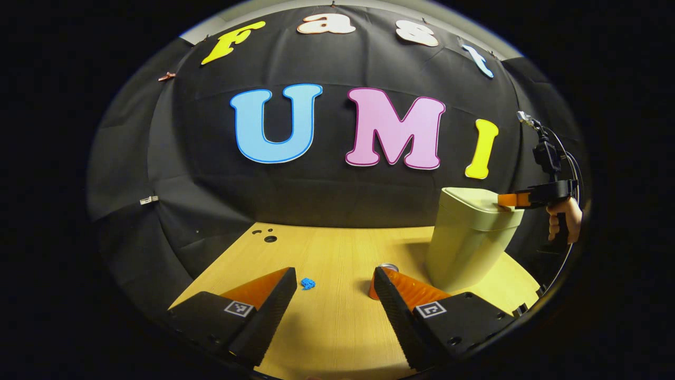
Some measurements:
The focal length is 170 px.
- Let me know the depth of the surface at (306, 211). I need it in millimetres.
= 674
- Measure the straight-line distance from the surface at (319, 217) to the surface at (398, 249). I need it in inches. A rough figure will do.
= 14
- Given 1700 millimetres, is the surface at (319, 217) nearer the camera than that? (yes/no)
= Yes
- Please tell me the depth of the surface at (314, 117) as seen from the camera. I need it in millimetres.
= 504
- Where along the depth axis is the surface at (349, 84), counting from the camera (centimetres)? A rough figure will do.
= 45
